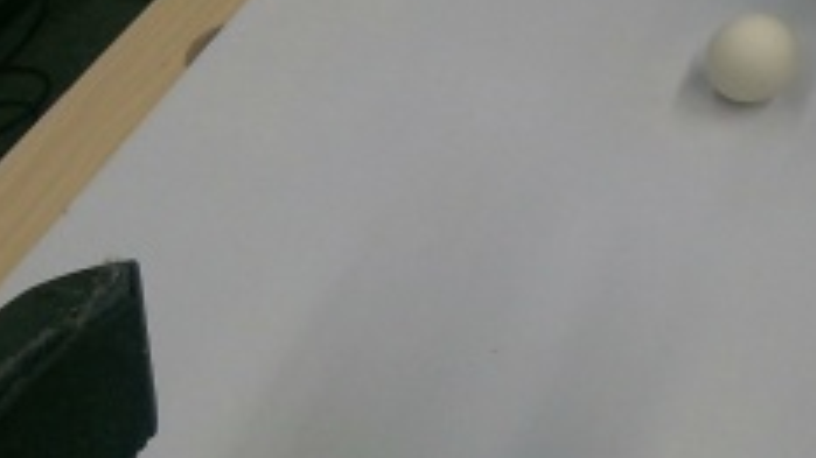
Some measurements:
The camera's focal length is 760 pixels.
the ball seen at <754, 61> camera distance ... 0.33m
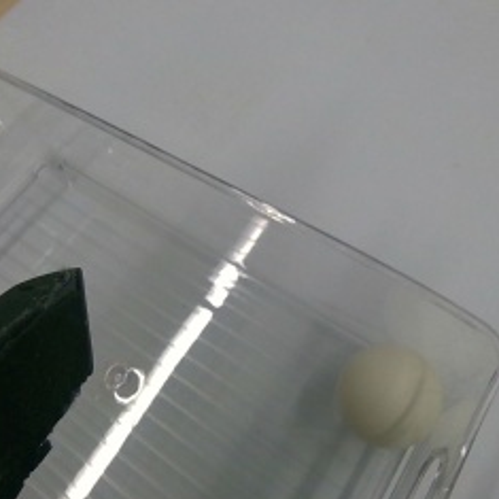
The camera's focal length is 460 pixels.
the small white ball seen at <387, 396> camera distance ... 0.17m
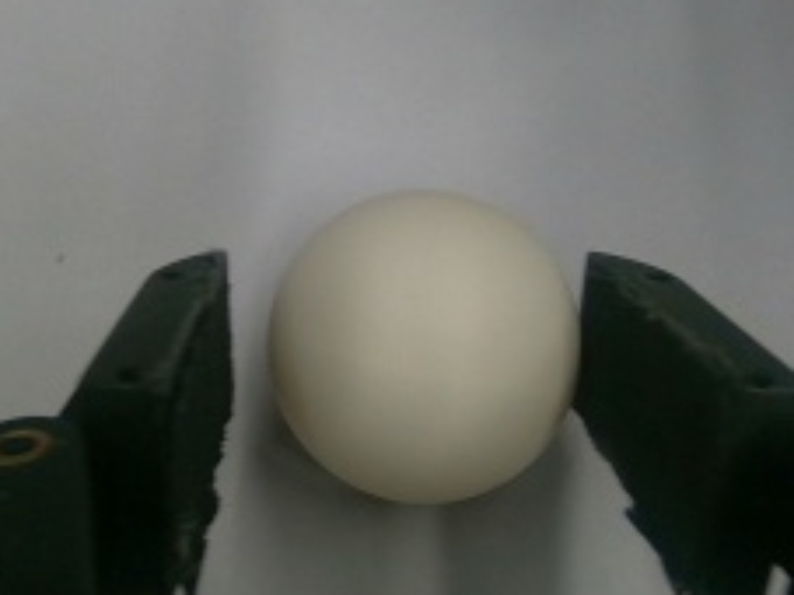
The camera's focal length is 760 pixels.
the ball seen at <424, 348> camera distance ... 0.08m
